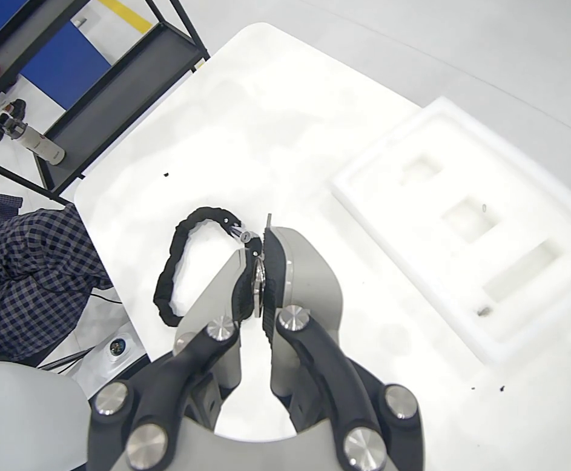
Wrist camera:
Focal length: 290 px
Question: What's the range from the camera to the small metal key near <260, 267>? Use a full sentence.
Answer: From the lens, the small metal key near <260, 267> is about 4.6 in away.

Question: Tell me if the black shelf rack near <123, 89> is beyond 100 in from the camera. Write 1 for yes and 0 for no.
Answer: 0

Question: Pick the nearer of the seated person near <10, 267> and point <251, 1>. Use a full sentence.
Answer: Comparing how far the seated person near <10, 267> and point <251, 1> are from the camera, the nearer is the seated person near <10, 267>.

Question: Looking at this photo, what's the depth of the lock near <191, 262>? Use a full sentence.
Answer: The camera sees the lock near <191, 262> at a depth of 19.5 in.

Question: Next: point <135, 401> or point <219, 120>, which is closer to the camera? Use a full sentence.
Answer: From the camera's viewpoint, the closer of point <135, 401> and point <219, 120> is point <135, 401>.

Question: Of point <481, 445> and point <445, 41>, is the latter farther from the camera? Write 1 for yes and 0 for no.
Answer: 1

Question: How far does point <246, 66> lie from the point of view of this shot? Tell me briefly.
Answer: Measured from the camera, point <246, 66> is 25.0 in away.

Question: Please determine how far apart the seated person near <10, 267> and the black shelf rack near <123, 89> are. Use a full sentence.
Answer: The seated person near <10, 267> and the black shelf rack near <123, 89> sit about 32.8 in from each other.

